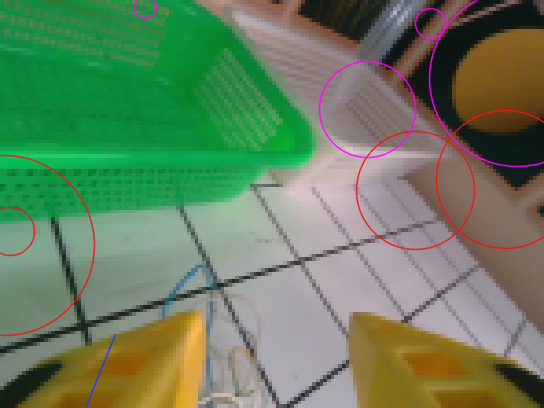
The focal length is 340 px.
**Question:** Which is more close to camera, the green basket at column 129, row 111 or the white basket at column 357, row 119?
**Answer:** the green basket

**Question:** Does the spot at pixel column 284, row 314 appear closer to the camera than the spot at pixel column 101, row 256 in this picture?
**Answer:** no

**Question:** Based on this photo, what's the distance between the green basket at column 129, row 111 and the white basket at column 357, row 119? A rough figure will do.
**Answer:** 0.43 m

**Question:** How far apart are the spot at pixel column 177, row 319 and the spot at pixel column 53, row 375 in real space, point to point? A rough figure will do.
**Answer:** 0.03 m

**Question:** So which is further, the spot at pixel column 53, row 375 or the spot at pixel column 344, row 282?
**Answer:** the spot at pixel column 344, row 282

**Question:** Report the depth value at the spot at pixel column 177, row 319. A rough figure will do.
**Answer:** 0.08 m

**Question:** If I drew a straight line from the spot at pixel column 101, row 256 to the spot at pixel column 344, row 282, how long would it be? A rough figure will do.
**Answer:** 0.24 m

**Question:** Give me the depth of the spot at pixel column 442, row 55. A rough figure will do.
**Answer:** 0.66 m

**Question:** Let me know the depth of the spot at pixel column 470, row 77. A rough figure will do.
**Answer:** 0.62 m

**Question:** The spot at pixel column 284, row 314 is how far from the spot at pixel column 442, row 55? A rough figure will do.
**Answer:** 0.63 m

